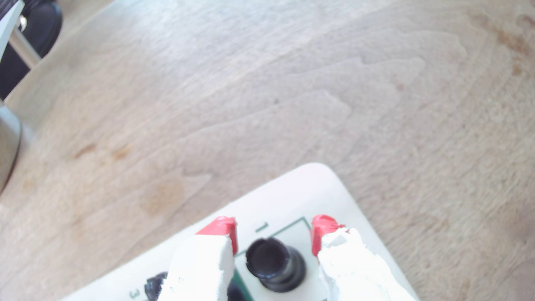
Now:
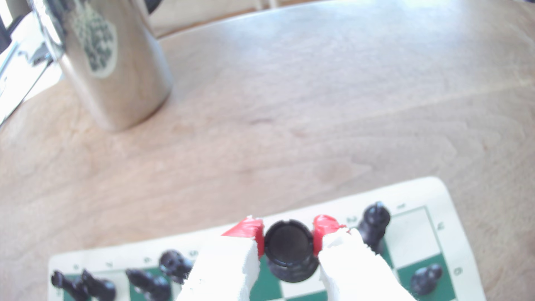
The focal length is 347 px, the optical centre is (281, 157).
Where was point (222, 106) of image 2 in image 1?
[54, 144]
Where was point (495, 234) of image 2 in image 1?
[444, 229]
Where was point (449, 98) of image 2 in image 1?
[326, 30]
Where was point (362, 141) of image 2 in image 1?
[196, 138]
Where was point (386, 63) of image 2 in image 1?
[230, 15]
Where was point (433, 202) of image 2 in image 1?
[318, 206]
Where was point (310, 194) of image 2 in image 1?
[139, 238]
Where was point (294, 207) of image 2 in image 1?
[125, 259]
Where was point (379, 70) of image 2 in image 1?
[220, 27]
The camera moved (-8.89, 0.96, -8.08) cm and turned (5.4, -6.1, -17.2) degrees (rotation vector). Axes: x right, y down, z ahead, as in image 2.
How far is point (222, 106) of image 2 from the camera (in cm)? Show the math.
In image 1: (54, 144)
Lens distortion: too large to triangulate
Estimated depth ≈ 30.7 cm
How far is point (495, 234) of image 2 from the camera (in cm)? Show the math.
In image 1: (444, 229)
Lens distortion: too large to triangulate
Estimated depth ≈ 20.6 cm
